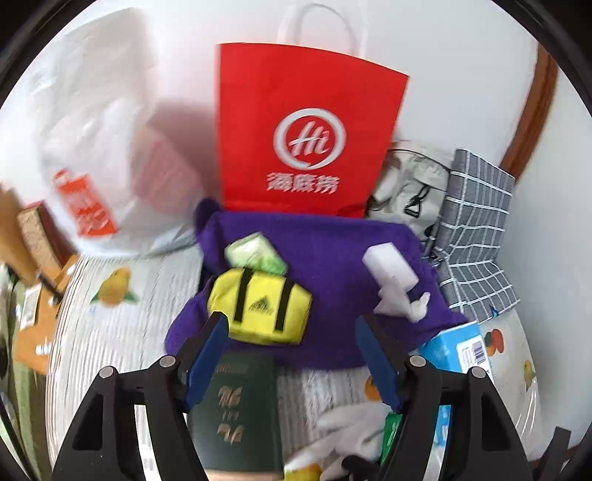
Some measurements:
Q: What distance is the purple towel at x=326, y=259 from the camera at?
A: 335 millimetres from the camera.
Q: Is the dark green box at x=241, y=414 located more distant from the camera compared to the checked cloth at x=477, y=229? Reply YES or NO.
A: NO
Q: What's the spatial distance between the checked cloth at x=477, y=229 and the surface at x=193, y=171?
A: They're about 501 millimetres apart.
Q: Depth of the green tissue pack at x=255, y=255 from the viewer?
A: 293 millimetres, roughly.
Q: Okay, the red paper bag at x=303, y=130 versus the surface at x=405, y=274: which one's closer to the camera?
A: The closer one is the red paper bag at x=303, y=130.
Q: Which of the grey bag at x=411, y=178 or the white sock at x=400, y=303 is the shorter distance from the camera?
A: The white sock.
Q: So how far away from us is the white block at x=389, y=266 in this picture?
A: 303 millimetres, roughly.
